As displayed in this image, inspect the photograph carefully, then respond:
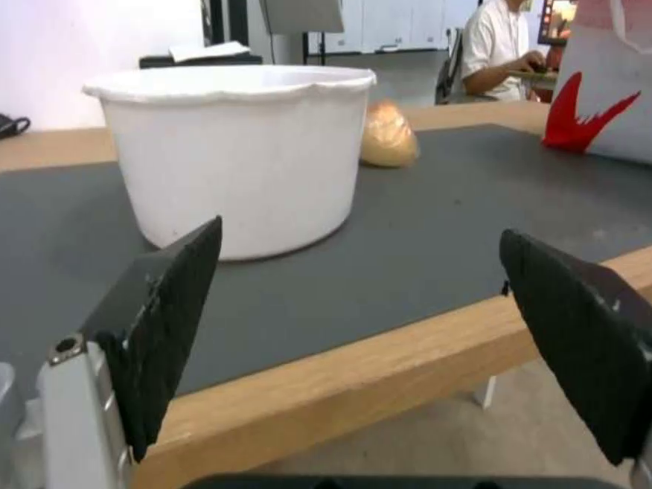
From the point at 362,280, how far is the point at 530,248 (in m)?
0.150

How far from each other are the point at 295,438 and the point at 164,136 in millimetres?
157

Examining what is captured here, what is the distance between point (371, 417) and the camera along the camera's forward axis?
0.189 m

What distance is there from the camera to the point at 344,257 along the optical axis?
279 millimetres

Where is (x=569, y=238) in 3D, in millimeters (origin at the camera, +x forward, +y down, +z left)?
(305, -4, -208)

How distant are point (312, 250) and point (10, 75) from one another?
656 millimetres

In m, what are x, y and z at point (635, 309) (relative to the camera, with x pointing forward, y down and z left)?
(0.082, 0.011, -0.072)

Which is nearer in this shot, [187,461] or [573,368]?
[573,368]

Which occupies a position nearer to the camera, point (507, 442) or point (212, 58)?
point (212, 58)

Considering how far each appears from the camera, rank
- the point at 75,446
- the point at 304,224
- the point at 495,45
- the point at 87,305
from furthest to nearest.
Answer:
the point at 495,45 > the point at 304,224 > the point at 87,305 > the point at 75,446

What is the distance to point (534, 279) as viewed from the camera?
108 millimetres

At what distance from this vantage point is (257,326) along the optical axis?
0.705 ft

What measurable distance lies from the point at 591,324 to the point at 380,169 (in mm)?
375

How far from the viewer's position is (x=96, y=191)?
15.29 inches

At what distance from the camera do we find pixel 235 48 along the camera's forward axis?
2.109ft

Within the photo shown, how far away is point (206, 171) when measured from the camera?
9.23 inches

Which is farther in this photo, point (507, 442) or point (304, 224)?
point (507, 442)

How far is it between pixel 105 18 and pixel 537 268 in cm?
76.8

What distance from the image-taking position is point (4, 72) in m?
0.612

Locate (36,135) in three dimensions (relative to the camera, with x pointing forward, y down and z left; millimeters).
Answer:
(614, -138, 491)

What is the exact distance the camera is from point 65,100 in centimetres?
65.0

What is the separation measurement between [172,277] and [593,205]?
0.417 m

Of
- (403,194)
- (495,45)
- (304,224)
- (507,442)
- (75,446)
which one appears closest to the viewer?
(75,446)
